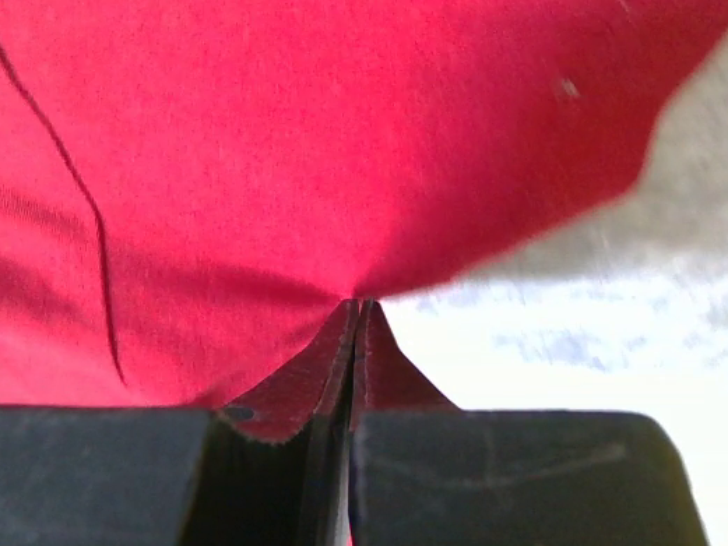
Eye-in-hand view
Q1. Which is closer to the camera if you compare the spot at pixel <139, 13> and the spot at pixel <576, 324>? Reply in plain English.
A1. The spot at pixel <139, 13>, it seems.

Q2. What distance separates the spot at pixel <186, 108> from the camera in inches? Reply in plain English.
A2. 5.1 inches.

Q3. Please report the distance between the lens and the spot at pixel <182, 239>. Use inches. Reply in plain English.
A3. Depth: 6.2 inches.

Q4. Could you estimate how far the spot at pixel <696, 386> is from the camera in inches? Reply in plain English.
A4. About 6.4 inches.

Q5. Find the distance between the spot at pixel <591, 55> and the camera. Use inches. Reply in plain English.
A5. 4.2 inches or so.

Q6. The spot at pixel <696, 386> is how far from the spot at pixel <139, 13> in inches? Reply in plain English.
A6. Roughly 7.1 inches in a straight line.

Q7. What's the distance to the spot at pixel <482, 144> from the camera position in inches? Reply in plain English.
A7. Maybe 4.8 inches.

